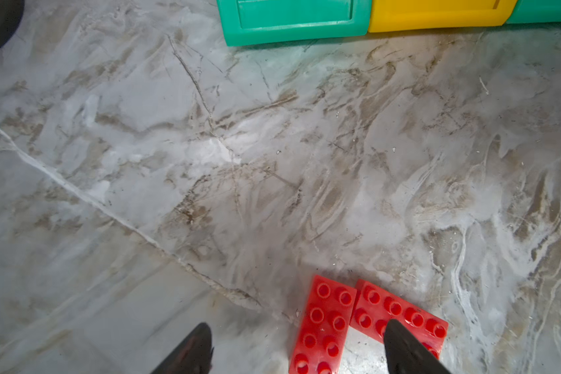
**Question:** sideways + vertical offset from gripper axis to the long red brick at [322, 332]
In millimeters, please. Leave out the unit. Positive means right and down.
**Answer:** (17, 54)

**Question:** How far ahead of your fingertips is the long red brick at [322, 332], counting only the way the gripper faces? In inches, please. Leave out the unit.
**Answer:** 1.5

